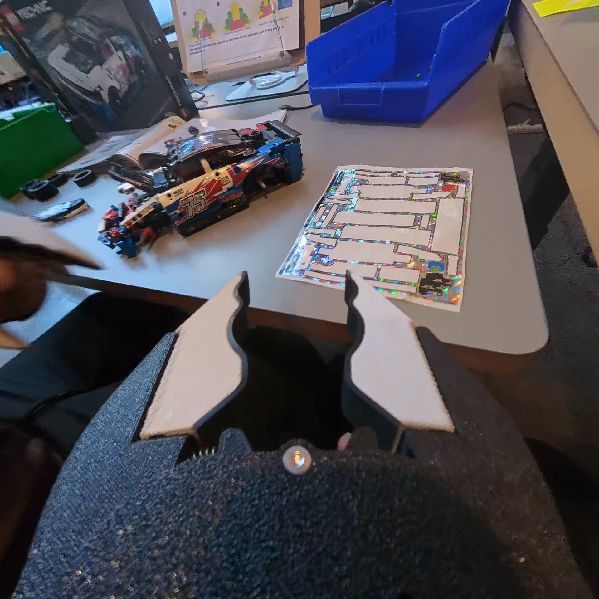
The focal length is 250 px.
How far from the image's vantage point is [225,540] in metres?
0.041

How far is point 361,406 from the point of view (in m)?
0.070

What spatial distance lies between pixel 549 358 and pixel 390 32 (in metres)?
0.946

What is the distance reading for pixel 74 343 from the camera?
0.439 meters

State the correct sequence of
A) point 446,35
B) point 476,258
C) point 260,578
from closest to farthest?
point 260,578 < point 476,258 < point 446,35

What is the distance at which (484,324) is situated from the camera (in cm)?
17.8

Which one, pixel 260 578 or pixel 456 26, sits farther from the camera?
pixel 456 26

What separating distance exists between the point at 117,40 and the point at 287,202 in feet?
1.995

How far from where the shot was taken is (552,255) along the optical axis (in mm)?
947

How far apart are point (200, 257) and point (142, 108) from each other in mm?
644

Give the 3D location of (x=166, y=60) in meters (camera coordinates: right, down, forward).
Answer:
(-0.300, -0.539, 0.566)

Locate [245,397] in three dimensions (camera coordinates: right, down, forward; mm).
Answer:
(-15, 28, 71)

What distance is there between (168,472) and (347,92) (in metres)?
0.508

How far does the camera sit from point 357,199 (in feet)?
0.978

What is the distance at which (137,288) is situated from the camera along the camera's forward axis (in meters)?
0.292

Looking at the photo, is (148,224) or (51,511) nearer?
(51,511)

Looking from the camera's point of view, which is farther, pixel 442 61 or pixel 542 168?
pixel 542 168

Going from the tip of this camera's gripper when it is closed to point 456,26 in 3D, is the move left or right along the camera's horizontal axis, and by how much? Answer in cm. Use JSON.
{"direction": "right", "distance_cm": 19.4}

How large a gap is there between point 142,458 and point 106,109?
0.984 metres

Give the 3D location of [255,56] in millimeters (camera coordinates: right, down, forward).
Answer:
(-97, -529, 546)

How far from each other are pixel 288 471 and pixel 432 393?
0.045m

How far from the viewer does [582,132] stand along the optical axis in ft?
0.546

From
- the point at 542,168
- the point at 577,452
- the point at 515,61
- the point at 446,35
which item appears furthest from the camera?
the point at 577,452

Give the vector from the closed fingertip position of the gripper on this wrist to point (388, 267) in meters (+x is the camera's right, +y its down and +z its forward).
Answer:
(0.081, -0.015, 0.074)

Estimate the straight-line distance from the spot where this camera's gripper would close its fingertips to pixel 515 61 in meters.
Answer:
0.799

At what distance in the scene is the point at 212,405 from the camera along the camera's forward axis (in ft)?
0.216

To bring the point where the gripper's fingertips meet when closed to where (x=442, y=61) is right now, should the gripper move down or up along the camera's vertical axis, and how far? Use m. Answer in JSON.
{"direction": "up", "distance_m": 0.296}
